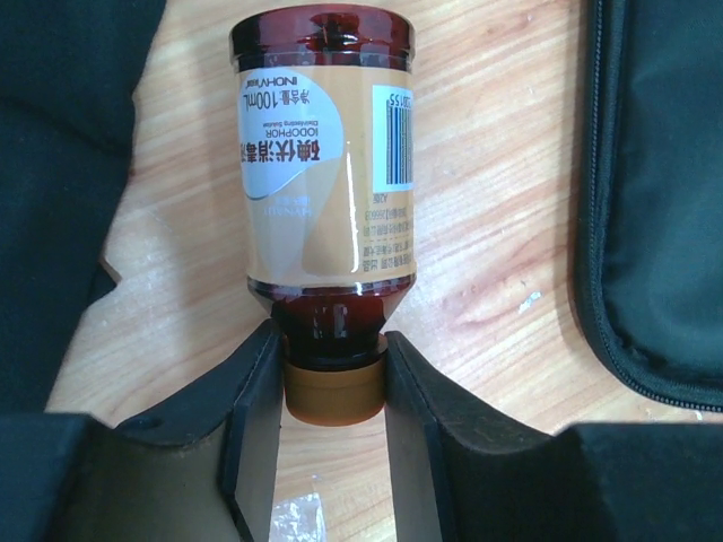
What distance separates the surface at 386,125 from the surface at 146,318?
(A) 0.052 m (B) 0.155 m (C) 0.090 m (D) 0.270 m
C
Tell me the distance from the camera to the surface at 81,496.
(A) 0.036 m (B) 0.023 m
A
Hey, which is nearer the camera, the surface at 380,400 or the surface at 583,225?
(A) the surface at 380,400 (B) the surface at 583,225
A
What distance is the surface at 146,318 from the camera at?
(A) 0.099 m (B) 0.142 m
B
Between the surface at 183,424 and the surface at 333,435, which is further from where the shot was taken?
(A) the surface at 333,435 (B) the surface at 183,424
A
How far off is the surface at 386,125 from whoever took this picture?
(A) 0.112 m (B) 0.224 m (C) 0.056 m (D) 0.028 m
A
